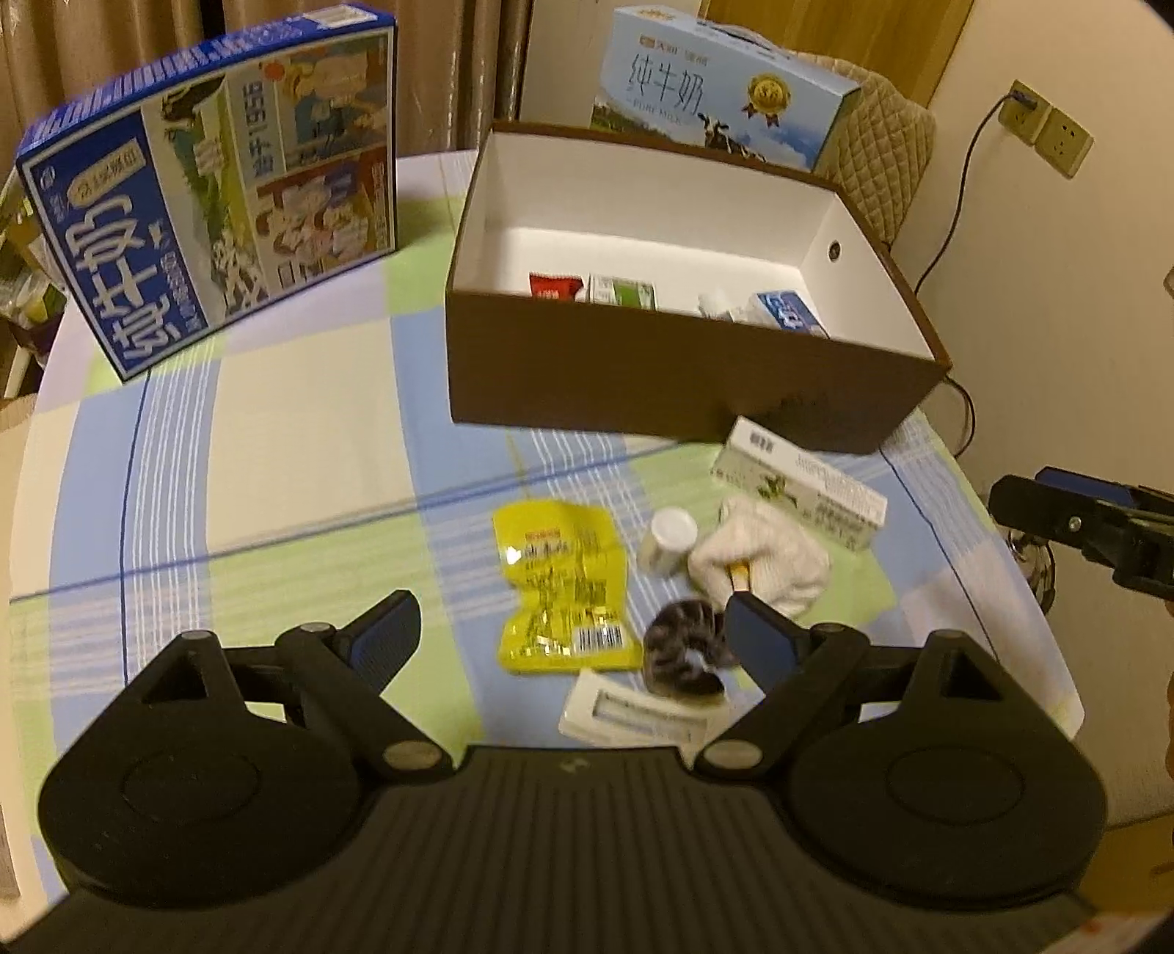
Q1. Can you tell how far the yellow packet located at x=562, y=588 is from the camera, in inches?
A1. 11.9 in

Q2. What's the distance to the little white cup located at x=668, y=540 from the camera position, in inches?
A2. 11.6 in

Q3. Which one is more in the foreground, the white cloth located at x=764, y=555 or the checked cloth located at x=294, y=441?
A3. The white cloth

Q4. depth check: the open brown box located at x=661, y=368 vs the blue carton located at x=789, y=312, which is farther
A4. The blue carton

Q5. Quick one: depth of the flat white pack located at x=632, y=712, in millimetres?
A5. 257 mm

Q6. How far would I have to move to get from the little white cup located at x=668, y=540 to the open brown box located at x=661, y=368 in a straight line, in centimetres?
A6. 10.3 cm

